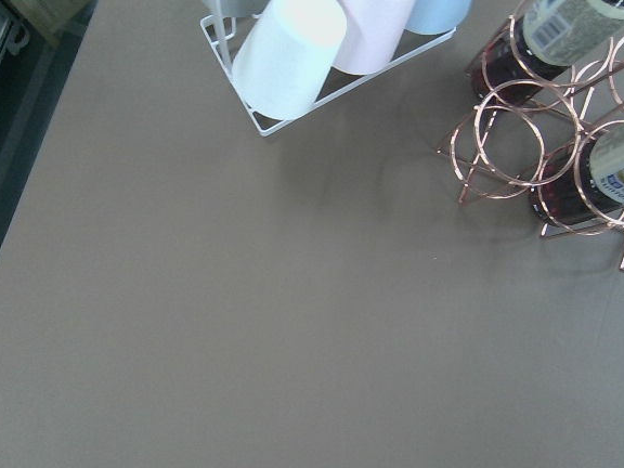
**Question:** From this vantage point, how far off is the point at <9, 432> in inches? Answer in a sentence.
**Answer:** The depth of the point at <9, 432> is 18.3 inches.

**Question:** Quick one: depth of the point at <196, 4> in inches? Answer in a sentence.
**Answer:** Judging by eye, the point at <196, 4> is 21.2 inches from the camera.

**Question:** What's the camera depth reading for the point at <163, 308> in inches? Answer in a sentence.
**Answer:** Relative to the camera, the point at <163, 308> sits at a depth of 19.3 inches.

